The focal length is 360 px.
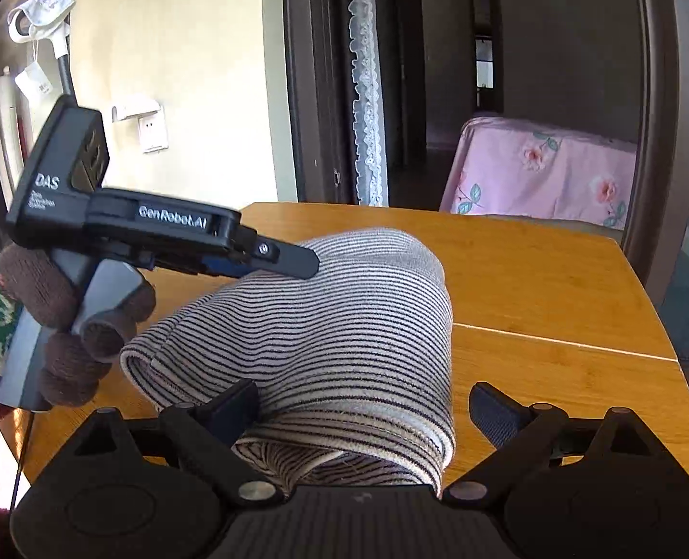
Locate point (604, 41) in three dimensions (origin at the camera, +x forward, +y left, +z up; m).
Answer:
(2.041, -2.298, 2.237)

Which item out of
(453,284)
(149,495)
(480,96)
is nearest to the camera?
(149,495)

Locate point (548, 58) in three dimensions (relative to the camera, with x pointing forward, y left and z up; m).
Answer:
(2.358, -1.780, 2.026)

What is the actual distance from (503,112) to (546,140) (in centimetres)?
215.5

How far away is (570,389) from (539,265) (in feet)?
0.61

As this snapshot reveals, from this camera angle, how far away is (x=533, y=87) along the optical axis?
253.6 centimetres

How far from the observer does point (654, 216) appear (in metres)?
0.53

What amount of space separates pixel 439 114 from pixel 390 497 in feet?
13.04

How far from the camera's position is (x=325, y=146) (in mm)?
776

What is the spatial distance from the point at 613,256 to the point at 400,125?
2.88m

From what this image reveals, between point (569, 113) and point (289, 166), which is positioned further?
point (569, 113)

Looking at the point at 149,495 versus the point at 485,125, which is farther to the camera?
the point at 485,125

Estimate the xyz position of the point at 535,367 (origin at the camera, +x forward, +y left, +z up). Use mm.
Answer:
(215, -131, -60)

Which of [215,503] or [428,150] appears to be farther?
[428,150]

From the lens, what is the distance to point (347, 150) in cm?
91.3

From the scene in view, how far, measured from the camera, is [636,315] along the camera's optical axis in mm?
246

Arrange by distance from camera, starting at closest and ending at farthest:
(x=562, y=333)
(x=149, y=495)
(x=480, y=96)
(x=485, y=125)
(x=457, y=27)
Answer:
1. (x=149, y=495)
2. (x=562, y=333)
3. (x=485, y=125)
4. (x=457, y=27)
5. (x=480, y=96)

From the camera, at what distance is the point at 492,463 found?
6.0 centimetres

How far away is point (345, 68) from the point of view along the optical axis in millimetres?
825

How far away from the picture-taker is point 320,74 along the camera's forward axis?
0.70m

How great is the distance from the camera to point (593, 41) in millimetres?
2090

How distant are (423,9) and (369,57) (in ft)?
9.14

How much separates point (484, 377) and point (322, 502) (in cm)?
19.2
